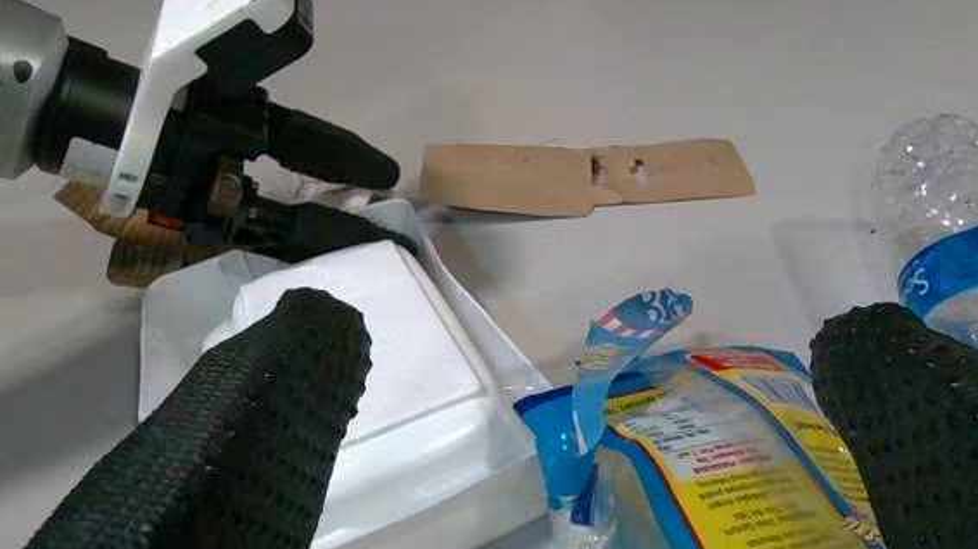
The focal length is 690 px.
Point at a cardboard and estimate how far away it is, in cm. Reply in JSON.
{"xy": [562, 182], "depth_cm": 33.2}
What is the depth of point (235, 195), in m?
0.24
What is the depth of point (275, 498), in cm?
7.0
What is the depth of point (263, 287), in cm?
22.5
